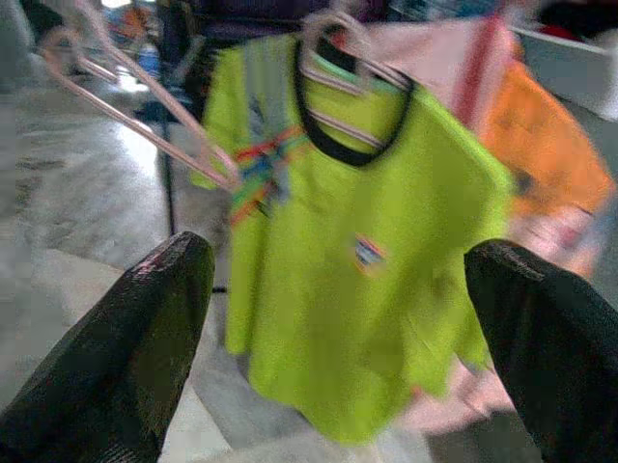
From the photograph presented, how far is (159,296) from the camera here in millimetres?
70

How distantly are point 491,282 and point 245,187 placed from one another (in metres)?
0.447

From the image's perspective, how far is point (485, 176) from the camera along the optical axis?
0.287 m

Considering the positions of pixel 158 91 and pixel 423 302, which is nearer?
pixel 158 91

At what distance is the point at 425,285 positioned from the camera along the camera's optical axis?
0.354 m

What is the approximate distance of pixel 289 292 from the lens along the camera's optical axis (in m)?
0.519

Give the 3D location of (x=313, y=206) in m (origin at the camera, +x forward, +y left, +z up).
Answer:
(0.434, -0.005, 0.022)

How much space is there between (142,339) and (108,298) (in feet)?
0.037

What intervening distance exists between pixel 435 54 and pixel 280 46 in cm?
14.9

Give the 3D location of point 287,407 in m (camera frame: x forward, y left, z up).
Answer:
(0.815, 0.045, -0.377)

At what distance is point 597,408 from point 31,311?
1143 millimetres

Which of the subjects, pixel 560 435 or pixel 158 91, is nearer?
pixel 560 435

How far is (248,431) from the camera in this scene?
2.539ft

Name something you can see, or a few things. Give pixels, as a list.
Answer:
- pink hanger [333,81]

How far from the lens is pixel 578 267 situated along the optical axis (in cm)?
39.7

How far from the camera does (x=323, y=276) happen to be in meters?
0.461

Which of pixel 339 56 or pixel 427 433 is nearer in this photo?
pixel 339 56

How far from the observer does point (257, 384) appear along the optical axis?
67.3 cm
